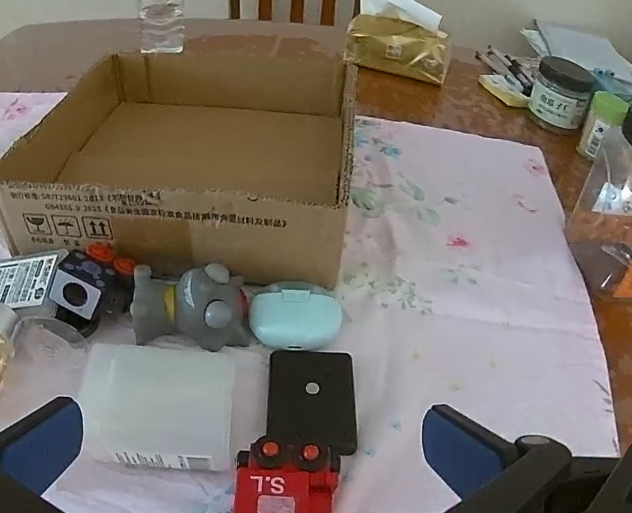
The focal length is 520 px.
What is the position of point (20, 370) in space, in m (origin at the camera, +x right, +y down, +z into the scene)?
(-0.189, 0.073, 0.297)

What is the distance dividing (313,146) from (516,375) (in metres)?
0.273

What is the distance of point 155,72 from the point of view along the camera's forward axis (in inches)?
19.98

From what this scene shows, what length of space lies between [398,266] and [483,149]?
218 mm

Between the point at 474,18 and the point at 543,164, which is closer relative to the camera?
the point at 543,164

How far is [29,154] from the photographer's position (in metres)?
0.369

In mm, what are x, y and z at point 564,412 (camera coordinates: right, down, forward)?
(167, 99, 312)

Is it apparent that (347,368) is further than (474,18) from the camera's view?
No

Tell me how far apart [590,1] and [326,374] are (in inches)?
57.67

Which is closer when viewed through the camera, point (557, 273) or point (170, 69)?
point (557, 273)

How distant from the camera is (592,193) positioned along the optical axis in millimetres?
400

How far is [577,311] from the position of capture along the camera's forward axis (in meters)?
0.377

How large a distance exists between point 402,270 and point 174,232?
16.9 cm

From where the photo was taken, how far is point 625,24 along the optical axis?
1.267 m

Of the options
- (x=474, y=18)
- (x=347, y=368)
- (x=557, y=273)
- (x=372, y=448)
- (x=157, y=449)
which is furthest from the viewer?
(x=474, y=18)

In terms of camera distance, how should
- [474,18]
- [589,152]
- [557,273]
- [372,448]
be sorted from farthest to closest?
[474,18], [589,152], [557,273], [372,448]

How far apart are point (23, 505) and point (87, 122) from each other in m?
0.468

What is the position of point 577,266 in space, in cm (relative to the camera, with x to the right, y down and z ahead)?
(22.6, 0.6, 41.6)

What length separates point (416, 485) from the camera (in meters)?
0.271

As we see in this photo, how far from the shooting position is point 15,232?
342mm

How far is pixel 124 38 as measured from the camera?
70.7cm

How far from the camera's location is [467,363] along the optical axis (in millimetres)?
336

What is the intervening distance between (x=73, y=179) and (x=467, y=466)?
1.327ft
